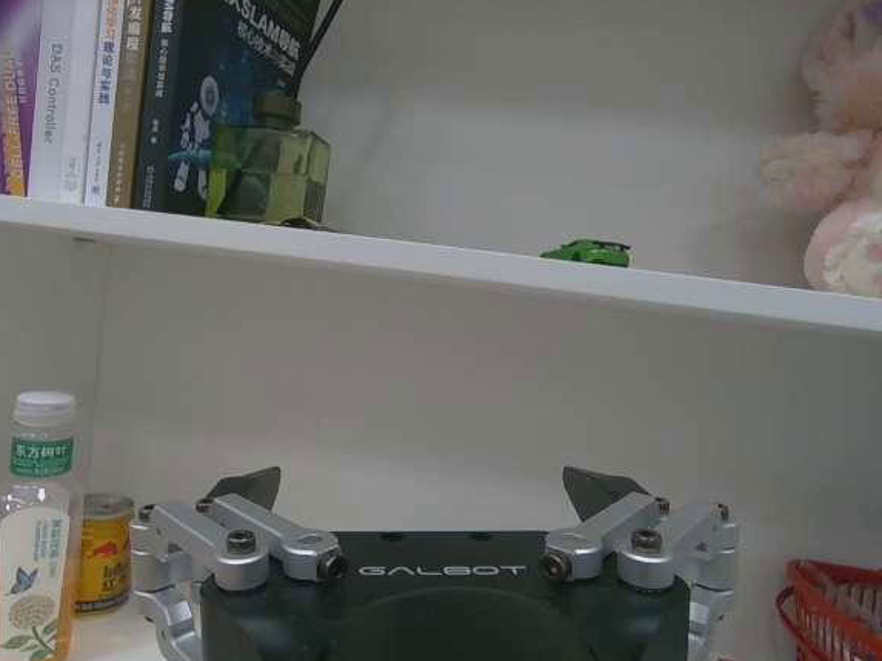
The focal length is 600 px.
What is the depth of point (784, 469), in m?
0.57
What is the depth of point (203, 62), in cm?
47.4
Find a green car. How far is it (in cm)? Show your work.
Position in the image: (587, 250)
Endpoints: (555, 247), (630, 256)
Size in the image = √((630 - 555)² + (256 - 247)²) = 76 px
Physical size ≈ 5.3 cm
Depth = focal length × physical size / size in the image = 600 × 5.3 / 76 = 41.8 cm
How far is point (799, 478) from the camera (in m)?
0.57
